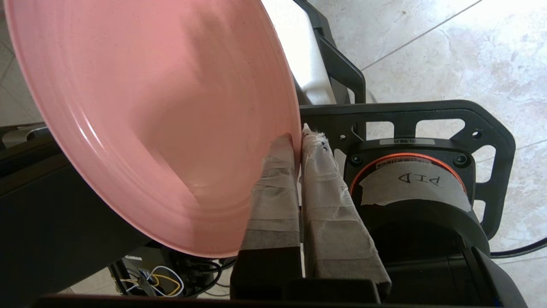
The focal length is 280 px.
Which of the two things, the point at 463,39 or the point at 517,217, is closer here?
the point at 463,39

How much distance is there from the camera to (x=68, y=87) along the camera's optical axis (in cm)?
18.5

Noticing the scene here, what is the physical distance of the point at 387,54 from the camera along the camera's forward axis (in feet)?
1.965

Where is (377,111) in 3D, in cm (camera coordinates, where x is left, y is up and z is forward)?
(-8.4, 3.7, 22.8)

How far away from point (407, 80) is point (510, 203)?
1.398 ft

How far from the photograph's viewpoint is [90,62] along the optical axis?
0.183 m

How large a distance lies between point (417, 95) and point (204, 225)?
595 millimetres

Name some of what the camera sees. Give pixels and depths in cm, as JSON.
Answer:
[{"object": "pink plate", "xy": [162, 115], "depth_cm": 20.3}, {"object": "tiled floor", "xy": [448, 56], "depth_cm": 56.7}]

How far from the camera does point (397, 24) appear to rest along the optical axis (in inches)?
22.26

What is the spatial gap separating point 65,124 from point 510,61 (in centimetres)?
72.6

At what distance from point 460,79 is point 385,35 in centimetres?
18.6

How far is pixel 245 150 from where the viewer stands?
18.5cm

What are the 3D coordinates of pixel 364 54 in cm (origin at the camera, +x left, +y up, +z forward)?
(-19.8, 22.6, 61.3)

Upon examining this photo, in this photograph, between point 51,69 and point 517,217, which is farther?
point 517,217

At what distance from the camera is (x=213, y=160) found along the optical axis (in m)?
0.202

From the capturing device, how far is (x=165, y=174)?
214 millimetres

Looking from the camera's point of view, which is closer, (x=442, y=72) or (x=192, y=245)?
(x=192, y=245)

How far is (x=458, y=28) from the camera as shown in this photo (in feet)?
1.765
